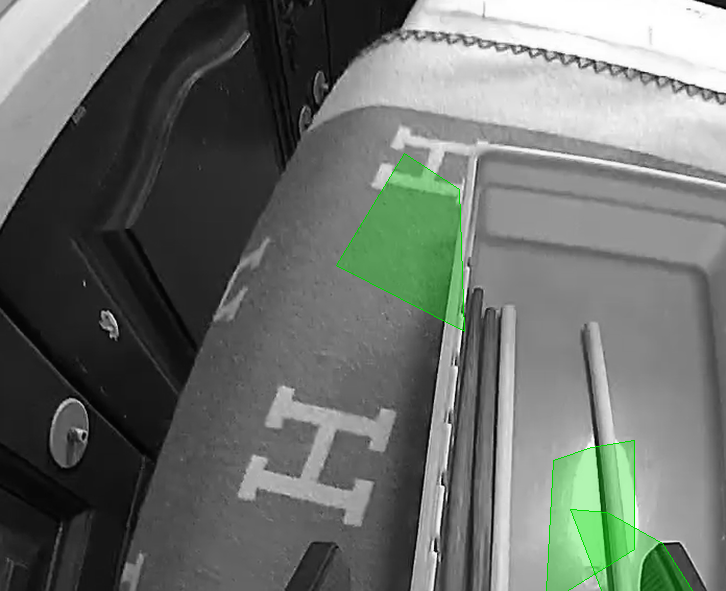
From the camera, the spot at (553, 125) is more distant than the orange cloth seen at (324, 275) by 4.7 centimetres.
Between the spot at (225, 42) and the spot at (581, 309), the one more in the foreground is the spot at (581, 309).
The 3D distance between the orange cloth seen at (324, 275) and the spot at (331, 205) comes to 4.1 centimetres.
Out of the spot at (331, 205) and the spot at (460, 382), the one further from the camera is the spot at (331, 205).
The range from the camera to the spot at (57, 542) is 31.6 centimetres.
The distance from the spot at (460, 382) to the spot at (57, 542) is 25.2 centimetres.
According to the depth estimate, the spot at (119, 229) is 36.7 centimetres from the camera.
